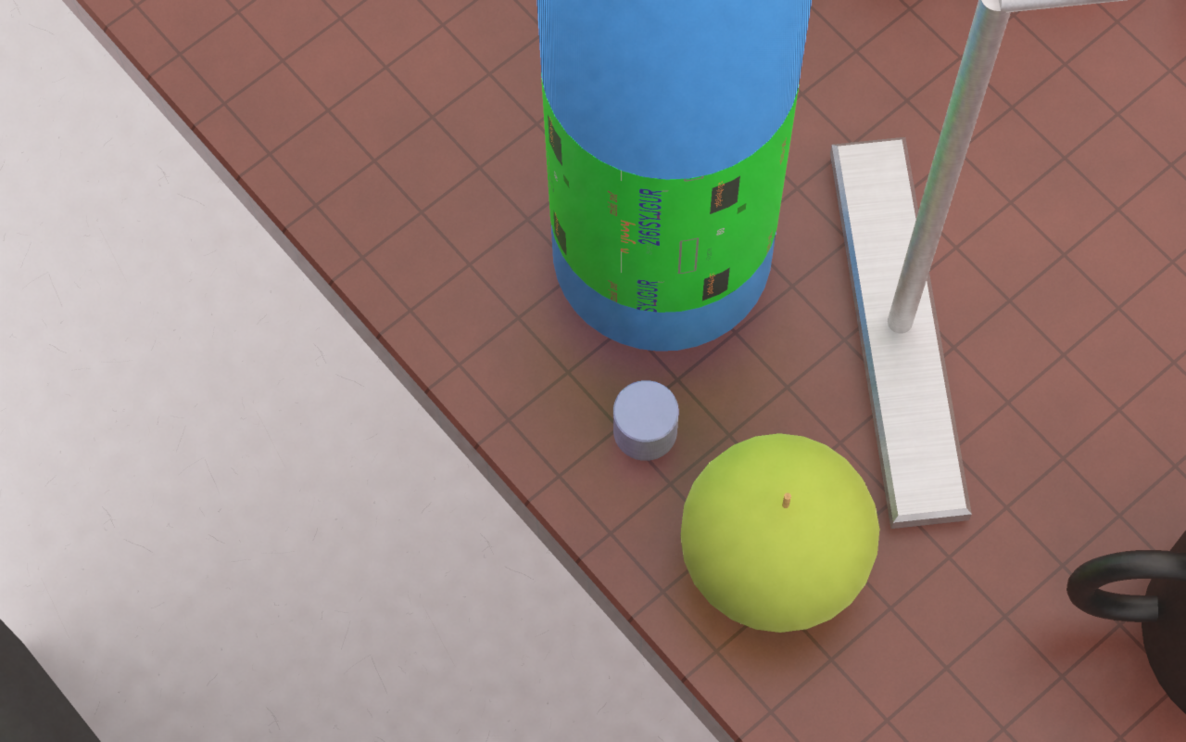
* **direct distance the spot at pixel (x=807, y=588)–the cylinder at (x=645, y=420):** 99 mm
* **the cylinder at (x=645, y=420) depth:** 881 mm
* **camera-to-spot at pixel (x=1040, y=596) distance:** 879 mm
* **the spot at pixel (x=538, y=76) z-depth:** 961 mm
